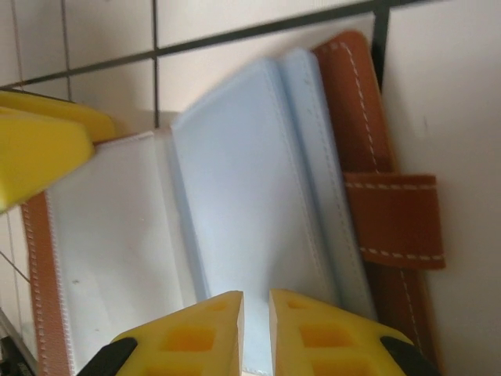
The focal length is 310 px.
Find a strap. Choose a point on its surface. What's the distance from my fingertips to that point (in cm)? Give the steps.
Where the fingertips would meet: at (257, 305), depth ~ 9.3 cm
Strap: at (391, 219), depth ~ 7.4 cm
Ahead = object depth - fingertip depth = 7.4 - 9.3 = -1.9 cm
Right of the fingertips ~ 3.2 cm
Down from the fingertips ~ -2.8 cm
Total distance = sqrt(ahead**2 + right**2 + down**2) = sqrt((-1.9)**2 + 3.2**2 + (-2.8)**2) = 4.7 cm
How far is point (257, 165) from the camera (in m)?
0.096
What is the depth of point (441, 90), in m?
0.072
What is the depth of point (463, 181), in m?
0.071
